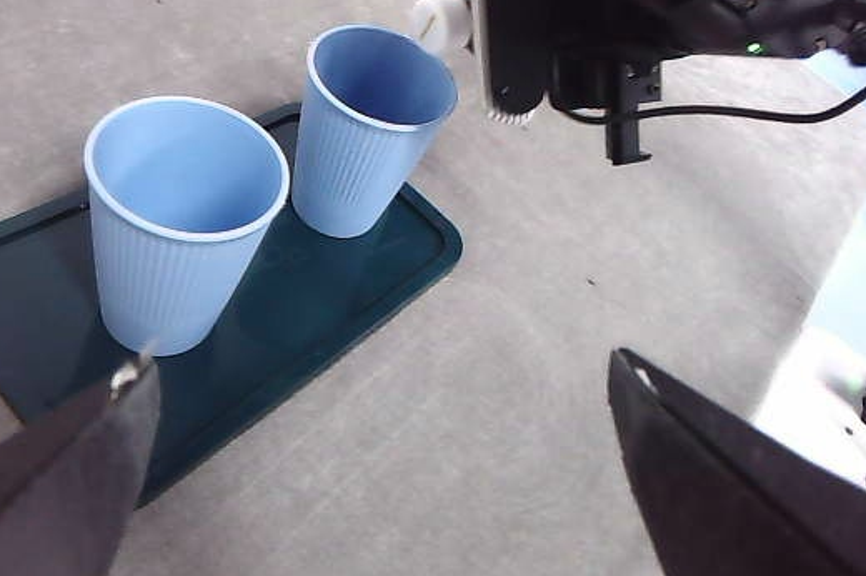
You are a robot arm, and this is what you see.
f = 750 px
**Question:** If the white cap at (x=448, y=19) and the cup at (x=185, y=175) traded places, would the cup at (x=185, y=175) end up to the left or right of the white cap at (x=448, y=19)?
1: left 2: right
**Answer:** 2

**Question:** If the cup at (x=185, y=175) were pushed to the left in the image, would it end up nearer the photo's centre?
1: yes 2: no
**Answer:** 2

